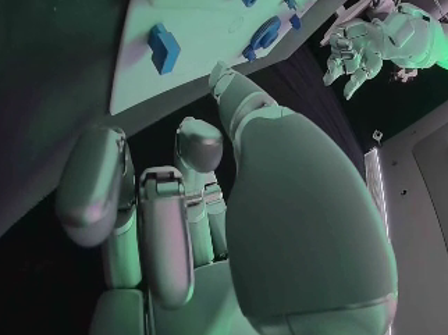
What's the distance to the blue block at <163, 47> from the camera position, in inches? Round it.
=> 5 in
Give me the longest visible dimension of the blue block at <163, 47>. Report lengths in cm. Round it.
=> 3 cm
